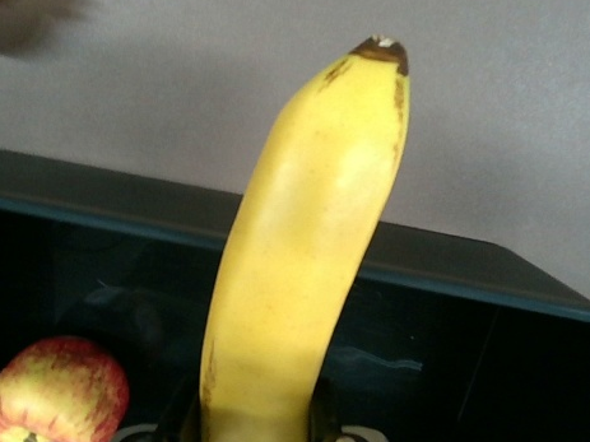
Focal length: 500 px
Camera-to-surface at x=557, y=89 range (cm)? Use a full sentence.
Answer: Seen from the camera, the surface at x=557, y=89 lies at a depth of 24.3cm.
i need the depth for the surface at x=175, y=283
(in cm) Use a full sentence.
Answer: Along the camera's viewing axis, the surface at x=175, y=283 is 28.2cm out.
closest to cam between the surface at x=228, y=84 and the surface at x=338, y=128? Use a full sentence.
Answer: Of the surface at x=228, y=84 and the surface at x=338, y=128, the shallower in depth is the surface at x=338, y=128.
Give the 3D distance separating the surface at x=576, y=33 and the surface at x=557, y=89. (in cm) Use a full sentence.
Answer: A straight line from the surface at x=576, y=33 to the surface at x=557, y=89 would be 2.6cm long.
